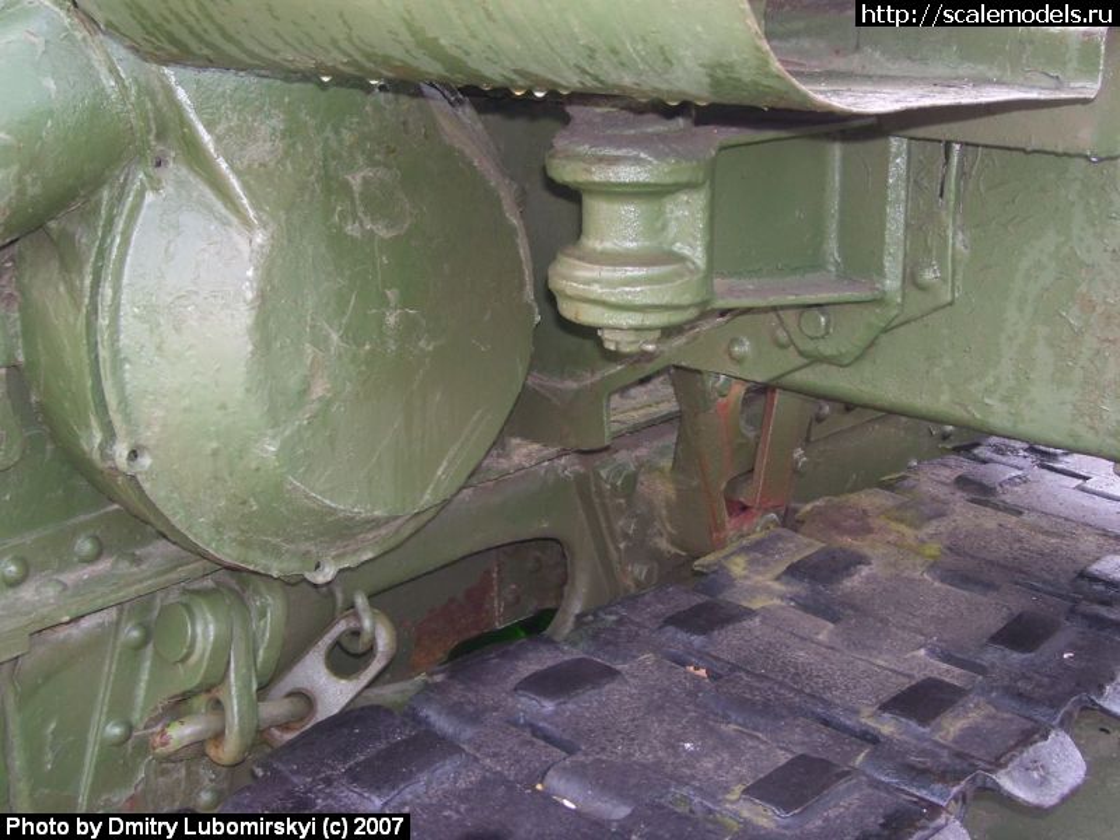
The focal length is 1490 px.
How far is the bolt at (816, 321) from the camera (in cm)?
130.0
